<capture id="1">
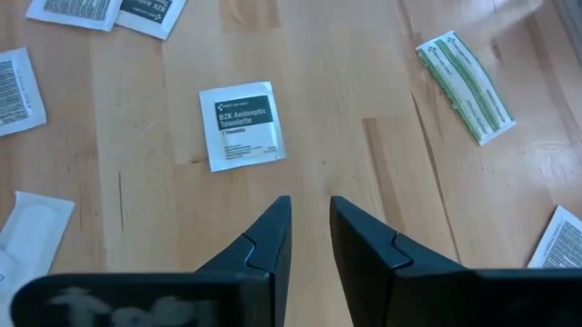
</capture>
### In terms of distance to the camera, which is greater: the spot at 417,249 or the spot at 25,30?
The spot at 25,30.

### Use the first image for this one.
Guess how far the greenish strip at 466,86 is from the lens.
Around 224 mm.

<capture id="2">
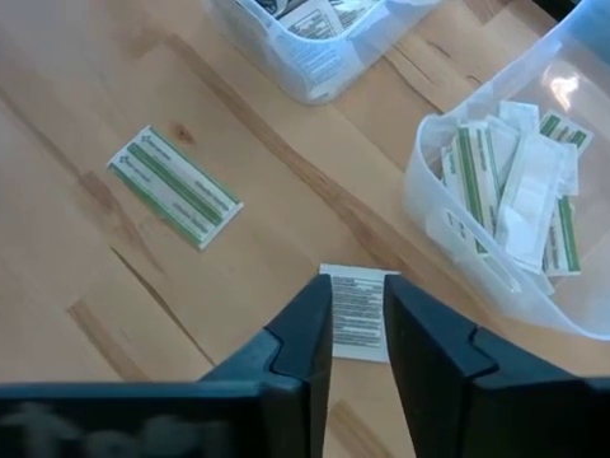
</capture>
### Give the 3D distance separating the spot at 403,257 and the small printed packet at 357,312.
Around 47 mm.

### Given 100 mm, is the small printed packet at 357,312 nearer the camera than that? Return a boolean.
False

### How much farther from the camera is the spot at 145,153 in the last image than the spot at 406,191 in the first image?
79 mm.

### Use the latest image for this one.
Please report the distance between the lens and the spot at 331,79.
Around 274 mm.

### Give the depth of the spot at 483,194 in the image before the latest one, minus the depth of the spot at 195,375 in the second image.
-40 mm.

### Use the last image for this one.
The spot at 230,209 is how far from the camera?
Around 275 mm.

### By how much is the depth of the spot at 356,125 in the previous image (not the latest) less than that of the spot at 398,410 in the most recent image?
36 mm.

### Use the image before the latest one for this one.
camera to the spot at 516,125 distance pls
Around 225 mm.

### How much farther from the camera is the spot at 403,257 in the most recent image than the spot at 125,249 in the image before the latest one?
92 mm.

